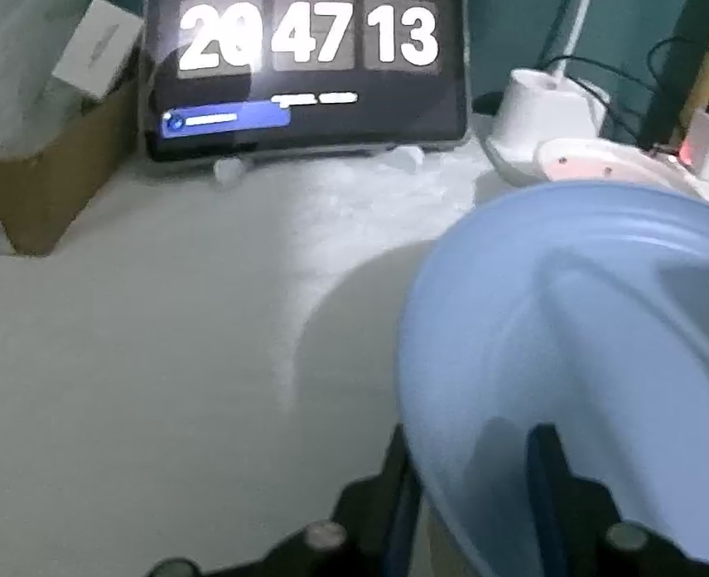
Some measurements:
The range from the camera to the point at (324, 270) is 276 millimetres.
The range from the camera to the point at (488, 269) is 164 millimetres.
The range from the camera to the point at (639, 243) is 182 millimetres.
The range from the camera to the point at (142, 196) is 322 millimetres.
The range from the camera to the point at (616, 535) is 67 millimetres.
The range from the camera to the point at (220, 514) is 169 millimetres.
